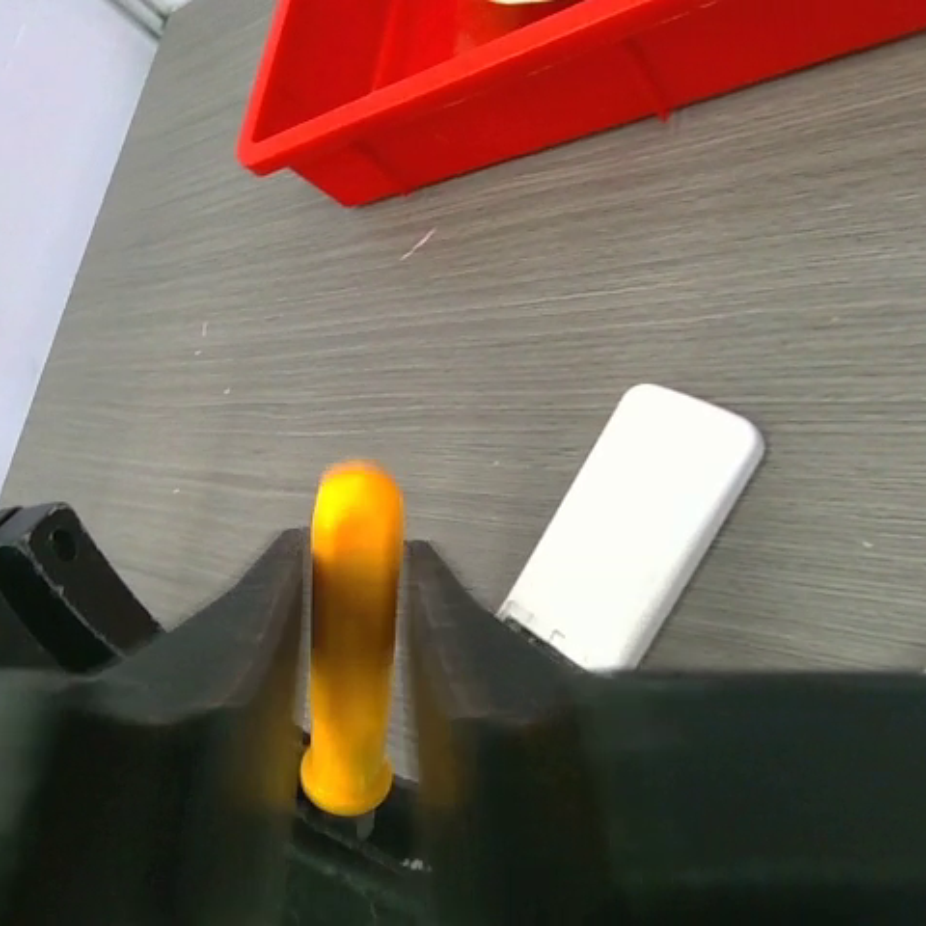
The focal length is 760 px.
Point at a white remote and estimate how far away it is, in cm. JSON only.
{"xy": [666, 471], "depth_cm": 27.0}
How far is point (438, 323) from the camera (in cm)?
38.7
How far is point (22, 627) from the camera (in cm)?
14.8
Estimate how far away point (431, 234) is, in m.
0.410
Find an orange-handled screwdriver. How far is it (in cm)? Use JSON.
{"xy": [357, 510], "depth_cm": 12.4}
